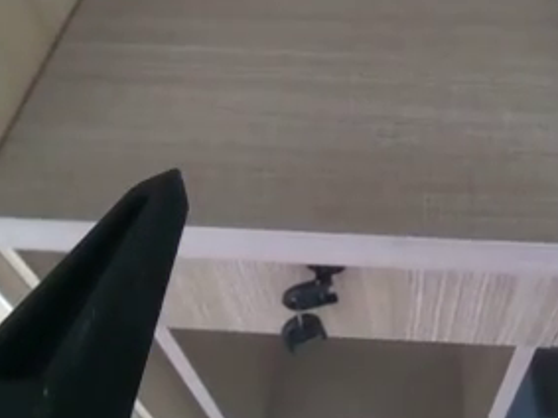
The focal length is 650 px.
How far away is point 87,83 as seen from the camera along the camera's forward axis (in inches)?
14.39

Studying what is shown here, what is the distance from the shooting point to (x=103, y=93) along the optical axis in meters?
0.359

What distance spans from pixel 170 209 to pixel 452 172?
0.678 feet

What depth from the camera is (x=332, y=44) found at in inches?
14.51

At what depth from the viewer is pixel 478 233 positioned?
0.924ft

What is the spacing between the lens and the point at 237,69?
36.2cm

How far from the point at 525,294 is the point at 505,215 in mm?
54

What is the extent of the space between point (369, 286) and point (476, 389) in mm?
366

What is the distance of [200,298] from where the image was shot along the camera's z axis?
37.8 centimetres

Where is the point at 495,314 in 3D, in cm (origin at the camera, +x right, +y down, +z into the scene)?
(11.9, 5.8, 34.0)

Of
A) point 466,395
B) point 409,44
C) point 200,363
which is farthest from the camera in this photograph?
point 466,395

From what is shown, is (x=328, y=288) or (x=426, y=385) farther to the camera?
(x=426, y=385)

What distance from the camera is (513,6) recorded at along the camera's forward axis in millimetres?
374

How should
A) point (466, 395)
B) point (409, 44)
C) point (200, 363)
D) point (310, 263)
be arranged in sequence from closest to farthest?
point (310, 263) → point (409, 44) → point (200, 363) → point (466, 395)

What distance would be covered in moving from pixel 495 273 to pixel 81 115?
0.736 feet

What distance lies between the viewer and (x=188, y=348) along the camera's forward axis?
1.654ft

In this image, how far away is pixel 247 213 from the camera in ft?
0.996

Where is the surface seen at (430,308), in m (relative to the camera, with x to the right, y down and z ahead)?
(0.084, 0.056, 0.347)

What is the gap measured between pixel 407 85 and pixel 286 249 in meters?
0.113

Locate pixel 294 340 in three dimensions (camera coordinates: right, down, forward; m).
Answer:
(0.010, 0.072, 0.352)

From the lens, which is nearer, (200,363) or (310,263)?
(310,263)

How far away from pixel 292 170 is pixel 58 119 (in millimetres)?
126

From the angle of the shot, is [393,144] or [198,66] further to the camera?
[198,66]
